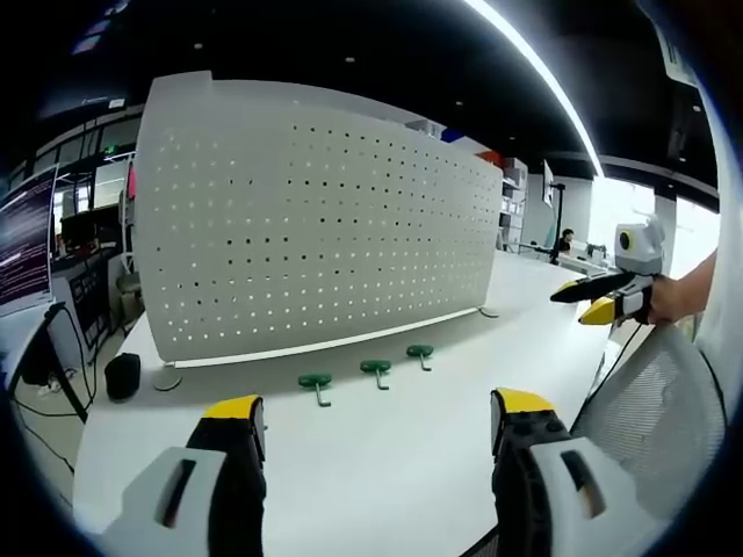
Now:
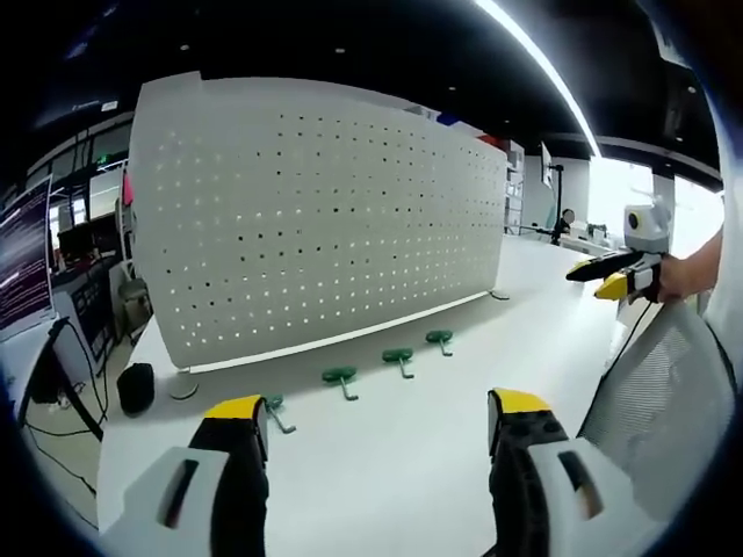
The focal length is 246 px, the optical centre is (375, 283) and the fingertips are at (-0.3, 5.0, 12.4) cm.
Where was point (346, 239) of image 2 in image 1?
[333, 250]
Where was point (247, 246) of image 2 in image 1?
[236, 250]
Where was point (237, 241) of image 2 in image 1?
[227, 245]
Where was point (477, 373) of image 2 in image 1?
[459, 388]
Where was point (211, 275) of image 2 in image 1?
[201, 276]
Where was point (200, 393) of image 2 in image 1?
[182, 387]
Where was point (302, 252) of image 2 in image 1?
[288, 259]
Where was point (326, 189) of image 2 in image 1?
[322, 200]
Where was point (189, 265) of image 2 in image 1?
[180, 264]
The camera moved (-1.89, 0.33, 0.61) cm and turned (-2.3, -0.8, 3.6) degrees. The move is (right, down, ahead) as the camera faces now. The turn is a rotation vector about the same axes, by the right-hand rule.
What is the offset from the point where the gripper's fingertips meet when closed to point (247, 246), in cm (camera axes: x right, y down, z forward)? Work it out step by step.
Same point in image 1: (236, 250)
Lens distortion: too large to triangulate
Estimated depth: about 27.3 cm
Right of the camera: about -15.8 cm
Down from the camera: about -4.5 cm
From the fingertips = (right, down, depth) - fingertips = (-15.8, -4.5, 27.3) - (-0.3, 5.0, 12.4) = (-15.5, -9.5, 14.9) cm
Between the fingers? no
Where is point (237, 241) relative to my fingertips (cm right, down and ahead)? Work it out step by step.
Same point in image 1: (227, 245)
Lens distortion: too large to triangulate
Estimated depth: about 26.4 cm
Right of the camera: about -16.9 cm
Down from the camera: about -5.0 cm
From the fingertips = (right, down, depth) - fingertips = (-16.9, -5.0, 26.4) - (-0.3, 5.0, 12.4) = (-16.6, -10.0, 14.0) cm
Between the fingers? no
